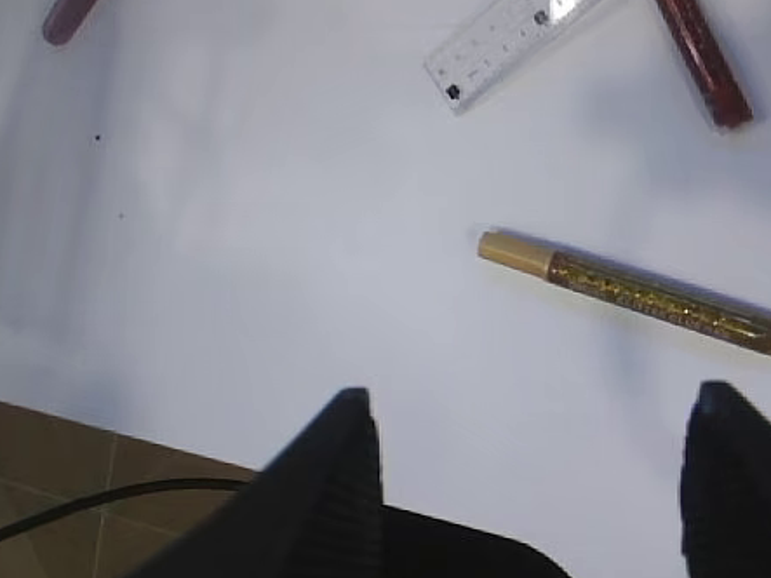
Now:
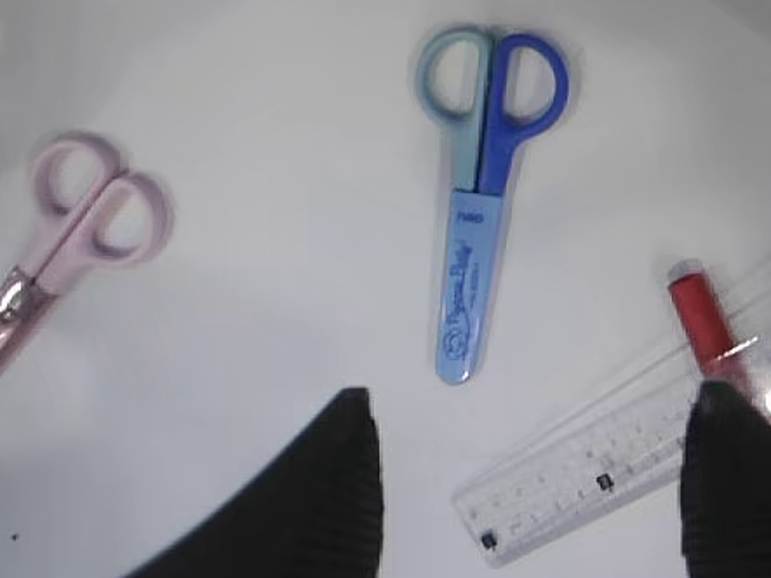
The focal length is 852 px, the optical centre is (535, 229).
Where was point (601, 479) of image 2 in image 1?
[538, 16]
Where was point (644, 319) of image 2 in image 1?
out of view
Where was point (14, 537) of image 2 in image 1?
[97, 137]
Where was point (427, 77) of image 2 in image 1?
out of view
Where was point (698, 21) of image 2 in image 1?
out of view
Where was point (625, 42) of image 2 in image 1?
out of view
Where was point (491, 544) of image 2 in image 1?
[455, 93]
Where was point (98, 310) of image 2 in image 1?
out of view
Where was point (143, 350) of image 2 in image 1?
out of view
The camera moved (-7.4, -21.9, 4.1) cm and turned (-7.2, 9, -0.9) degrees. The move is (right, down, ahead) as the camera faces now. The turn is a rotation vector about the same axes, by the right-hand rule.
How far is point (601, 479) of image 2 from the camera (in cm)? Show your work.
Same point in image 1: (538, 16)
Lens distortion: small
Corrected for the turn = (538, 16) rotated by (7.2, -9, 0.9) degrees = (405, -107)
Parallax in y = -107 − 479 = -586 px
Pixels from centre = -107 − 229 = -336 px
Depth = (focal length × move down − pixels from centre × move ahead) ÷ parallax = (852 × (-21.9) − (-336) × 4.1) ÷ (-586) = (-18658.8 − (-1377.6)) ÷ (-586) = -17281.2 ÷ (-586) = 29.5 cm
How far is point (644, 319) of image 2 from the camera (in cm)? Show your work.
Same point in image 1: out of view, so can't triangulate
Depth ≈ 29.5 cm
